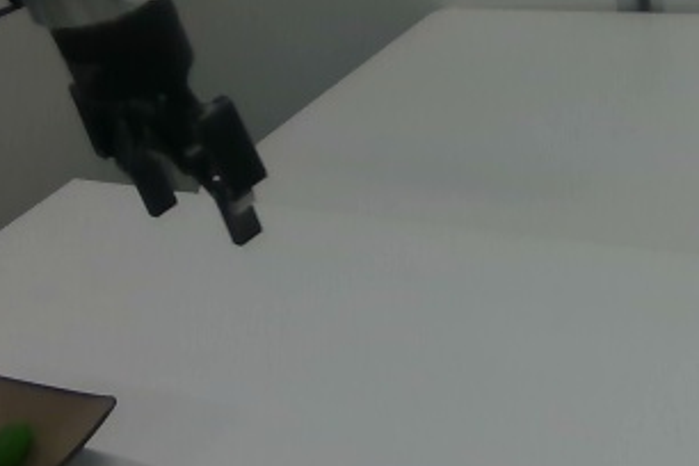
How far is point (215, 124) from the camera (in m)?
0.845
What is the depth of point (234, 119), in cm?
85.4
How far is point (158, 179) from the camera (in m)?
0.958
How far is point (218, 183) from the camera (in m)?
0.877
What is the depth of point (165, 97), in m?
0.852
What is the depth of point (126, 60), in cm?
83.0
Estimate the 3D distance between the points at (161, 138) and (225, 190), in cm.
5.2
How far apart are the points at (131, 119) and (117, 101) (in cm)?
4.4
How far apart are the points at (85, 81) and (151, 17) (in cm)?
5.8
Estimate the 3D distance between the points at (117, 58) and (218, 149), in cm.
7.9
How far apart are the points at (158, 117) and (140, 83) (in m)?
0.033
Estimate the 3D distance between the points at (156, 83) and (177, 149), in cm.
4.7
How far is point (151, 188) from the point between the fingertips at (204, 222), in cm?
4.8
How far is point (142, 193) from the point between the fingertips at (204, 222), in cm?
5.0
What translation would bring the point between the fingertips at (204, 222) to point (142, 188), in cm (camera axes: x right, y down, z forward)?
-4.4, -2.4, 0.8
